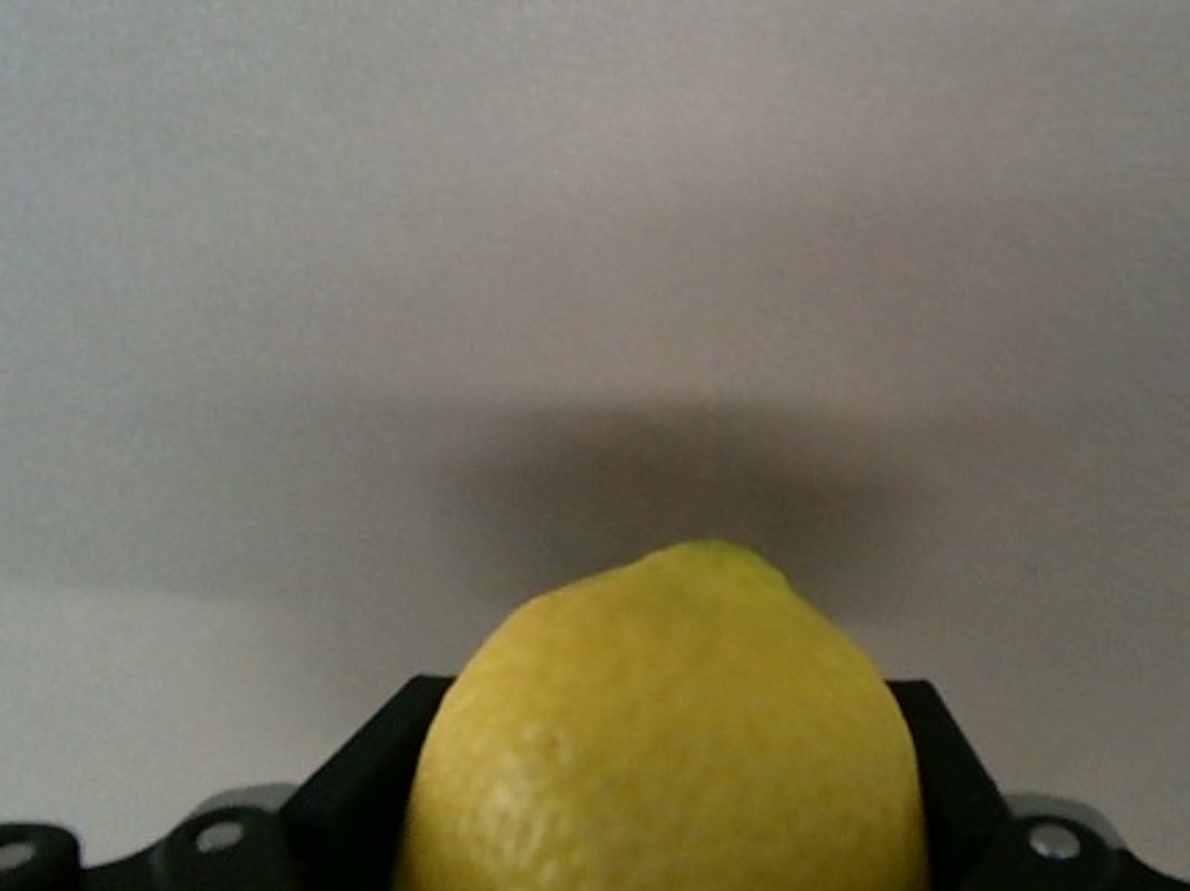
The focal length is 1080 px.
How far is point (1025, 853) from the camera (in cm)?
10.9
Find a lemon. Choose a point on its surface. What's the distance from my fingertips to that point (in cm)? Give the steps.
Where the fingertips would meet: pixel (671, 749), depth ≈ 16.4 cm
Lemon: pixel (665, 795), depth ≈ 10.4 cm
Ahead = object depth − fingertip depth = 10.4 − 16.4 = -6.0 cm
Right of the fingertips ≈ 0.3 cm
Down from the fingertips ≈ -1.9 cm
Distance = √(ahead² + right² + down²) = √((-6.0)² + 0.3² + (-1.9)²) = 6.3 cm
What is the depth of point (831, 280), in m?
0.149
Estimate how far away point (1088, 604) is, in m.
0.175
